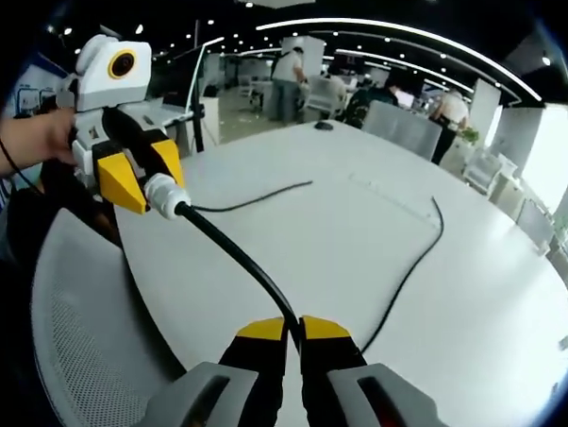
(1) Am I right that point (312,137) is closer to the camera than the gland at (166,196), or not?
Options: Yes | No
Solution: No
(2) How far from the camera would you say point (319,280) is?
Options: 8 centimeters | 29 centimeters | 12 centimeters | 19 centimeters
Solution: 29 centimeters
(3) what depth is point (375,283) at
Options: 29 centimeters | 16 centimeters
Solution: 29 centimeters
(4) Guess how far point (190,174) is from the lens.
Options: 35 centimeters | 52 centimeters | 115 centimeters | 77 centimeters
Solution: 52 centimeters
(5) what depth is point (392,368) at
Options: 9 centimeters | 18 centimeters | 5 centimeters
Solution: 18 centimeters
